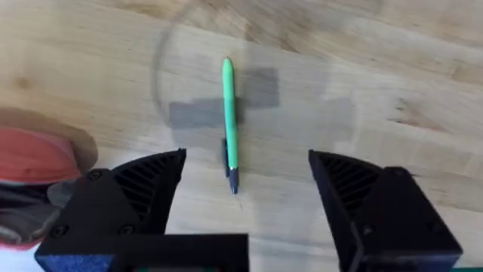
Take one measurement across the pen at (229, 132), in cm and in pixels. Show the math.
Actual size: about 14.3 cm
Opposite edges: (228, 58), (231, 190)
Apparent size = sqrt((231 - 228)^2 + (190 - 58)^2) = 132 px
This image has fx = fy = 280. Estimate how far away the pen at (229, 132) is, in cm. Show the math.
Distance = focal length * actual size / apparent size = 280 * 14.3 / 132 = 30.3 cm
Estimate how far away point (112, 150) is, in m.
0.29
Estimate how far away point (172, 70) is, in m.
0.27
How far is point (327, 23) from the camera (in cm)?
26.3
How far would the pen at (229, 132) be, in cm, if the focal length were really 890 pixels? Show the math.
Distance = focal length * actual size / apparent size = 890 * 14.3 / 132 = 96.4 cm
